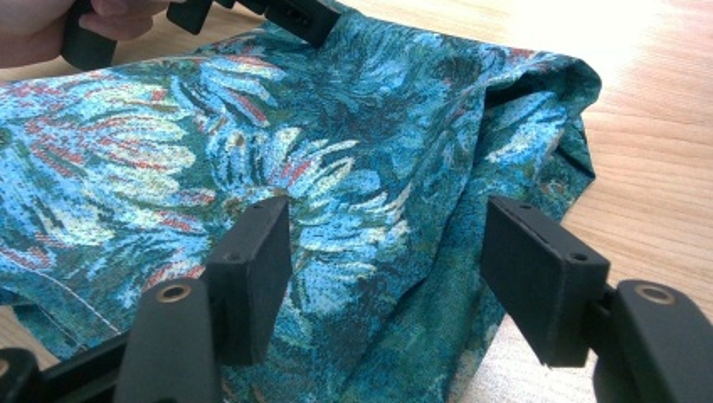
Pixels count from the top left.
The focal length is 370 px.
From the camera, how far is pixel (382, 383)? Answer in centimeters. 11 centimeters
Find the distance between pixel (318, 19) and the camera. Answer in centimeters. 20 centimeters
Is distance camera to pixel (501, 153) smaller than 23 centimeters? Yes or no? yes
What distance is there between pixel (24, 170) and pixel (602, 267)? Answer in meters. 0.16 meters
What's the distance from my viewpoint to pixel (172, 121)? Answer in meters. 0.15 meters
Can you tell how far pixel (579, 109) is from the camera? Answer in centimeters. 15 centimeters
